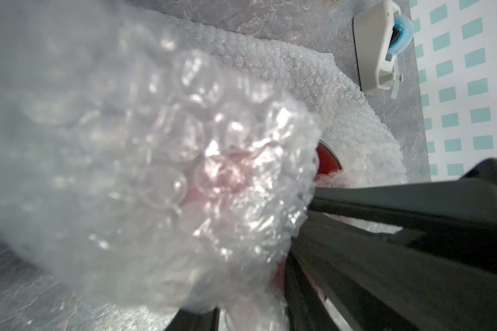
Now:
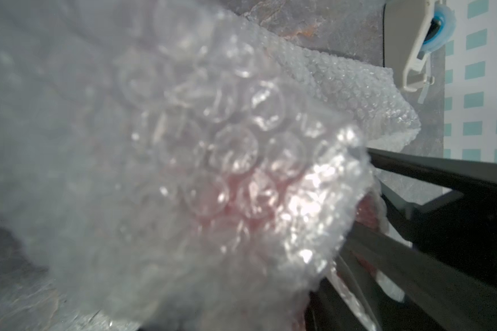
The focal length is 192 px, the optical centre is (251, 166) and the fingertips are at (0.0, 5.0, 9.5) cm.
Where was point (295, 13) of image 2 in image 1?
[273, 30]
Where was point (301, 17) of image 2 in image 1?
[279, 33]
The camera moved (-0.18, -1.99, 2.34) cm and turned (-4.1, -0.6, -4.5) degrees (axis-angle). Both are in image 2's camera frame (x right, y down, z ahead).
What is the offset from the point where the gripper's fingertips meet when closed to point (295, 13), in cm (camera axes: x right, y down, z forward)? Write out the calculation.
Match in image 1: (273, 30)
Lens distortion: small
Without the rotation = (273, 30) rotated by (4.1, 0.6, 4.5) degrees = (288, 10)
Disparity in x = 288 - 295 = -7 px, too small to triangulate
Depth by eye ~ 17.2 cm
Right of the camera ~ 4.0 cm
Down from the camera ~ -12.9 cm
Offset = (right, down, depth) - fingertips = (4.0, -12.9, 17.2) - (0.0, 5.0, 9.5) = (4.0, -17.9, 7.7) cm
If I closed now, would that point be between the fingertips? no
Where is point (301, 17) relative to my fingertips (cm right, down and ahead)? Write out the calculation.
Match in image 1: (279, 33)
Lens distortion: small
Without the rotation = (279, 33) rotated by (4.1, 0.6, 4.5) degrees = (294, 14)
Disparity in x = 294 - 301 = -7 px, too small to triangulate
Depth by eye ~ 17.7 cm
Right of the camera ~ 4.7 cm
Down from the camera ~ -12.9 cm
Offset = (right, down, depth) - fingertips = (4.7, -12.9, 17.7) - (0.0, 5.0, 9.5) = (4.7, -17.9, 8.2) cm
If I closed now, would that point be between the fingertips? no
